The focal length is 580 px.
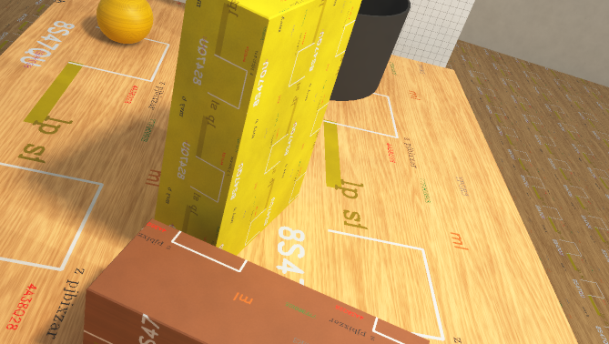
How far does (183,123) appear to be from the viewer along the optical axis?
1.237 feet

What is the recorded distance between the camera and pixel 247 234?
18.35 inches

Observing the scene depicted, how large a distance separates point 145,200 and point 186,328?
19.4 centimetres

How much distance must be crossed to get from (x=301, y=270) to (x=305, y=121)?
0.122 m

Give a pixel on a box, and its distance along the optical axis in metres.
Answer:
[252,92], 0.341 metres

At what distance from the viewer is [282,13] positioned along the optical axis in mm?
326

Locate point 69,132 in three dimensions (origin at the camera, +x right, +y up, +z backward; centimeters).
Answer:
(-21.9, 3.7, -53.9)

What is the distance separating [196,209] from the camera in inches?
16.01

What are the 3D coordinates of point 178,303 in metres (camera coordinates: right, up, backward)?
(-0.073, -0.076, -0.334)

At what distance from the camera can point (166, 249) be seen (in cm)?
36.5

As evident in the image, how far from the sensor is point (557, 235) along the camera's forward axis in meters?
1.967

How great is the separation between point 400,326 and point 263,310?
0.497ft

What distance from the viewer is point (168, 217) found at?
0.424 meters

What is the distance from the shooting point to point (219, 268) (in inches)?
14.32

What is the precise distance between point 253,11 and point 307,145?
19.3 centimetres
